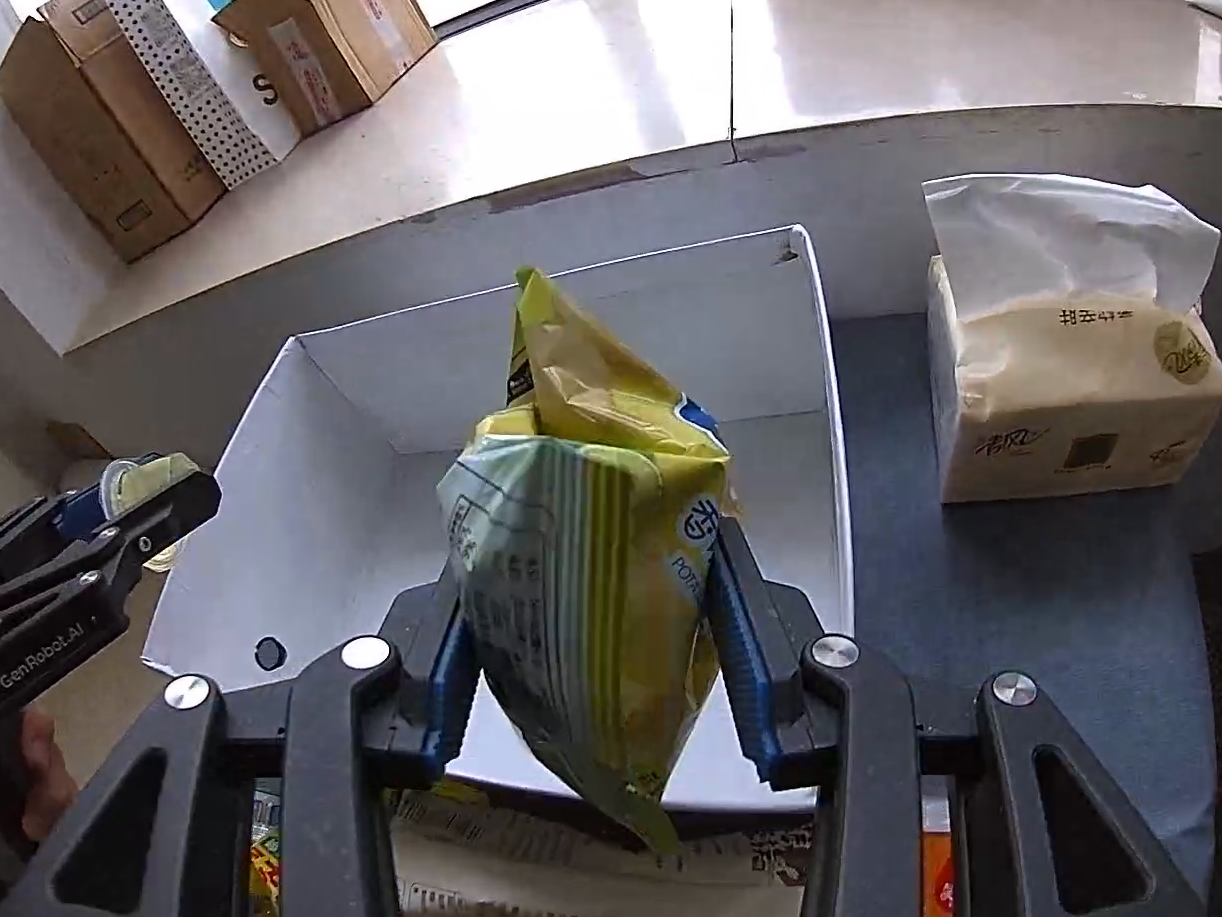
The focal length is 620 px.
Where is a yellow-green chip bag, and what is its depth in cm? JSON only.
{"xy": [581, 506], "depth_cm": 8.2}
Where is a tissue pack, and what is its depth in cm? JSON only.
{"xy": [1075, 370], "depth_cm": 18.3}
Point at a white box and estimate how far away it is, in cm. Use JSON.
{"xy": [358, 415], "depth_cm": 37.5}
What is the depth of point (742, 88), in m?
0.32
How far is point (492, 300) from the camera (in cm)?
28.4
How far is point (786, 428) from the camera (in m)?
0.31
